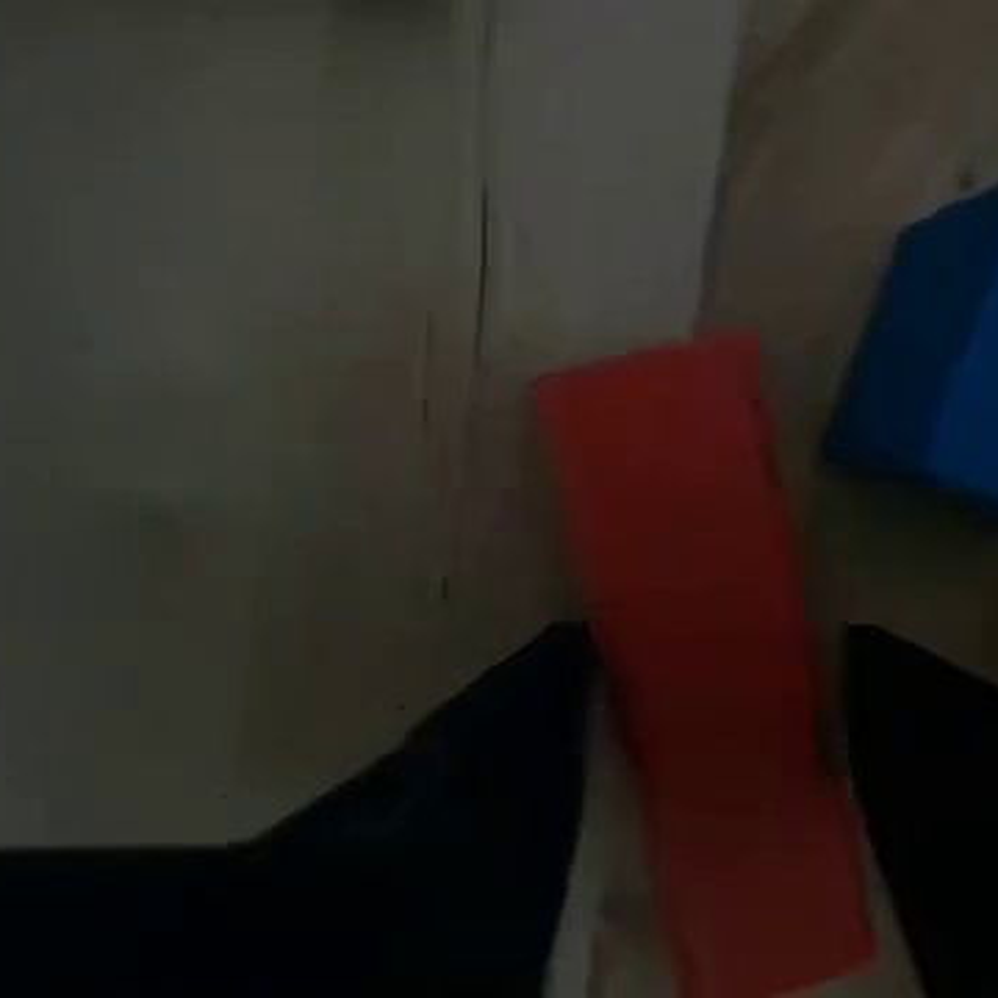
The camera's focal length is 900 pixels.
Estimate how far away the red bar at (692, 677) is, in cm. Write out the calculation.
True size: about 2.1 cm
Edges: (612, 694), (810, 653)
Size in pixels = sqrt((810 - 612)^2 + (694 - 653)^2) = 202 px
Depth = focal length * true size / size in pixels = 900 * 2.1 / 202 = 9.4 cm
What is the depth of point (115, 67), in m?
0.09
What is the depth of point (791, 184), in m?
0.10
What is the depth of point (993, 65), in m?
0.10
